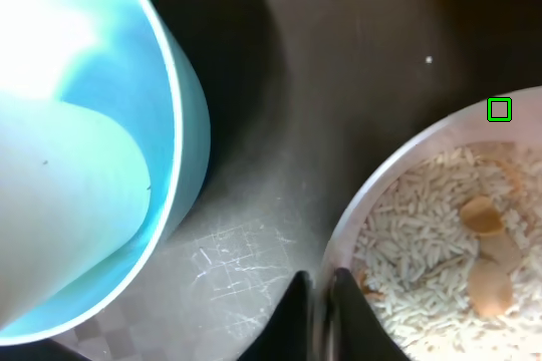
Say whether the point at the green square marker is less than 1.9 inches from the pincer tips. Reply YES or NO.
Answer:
NO
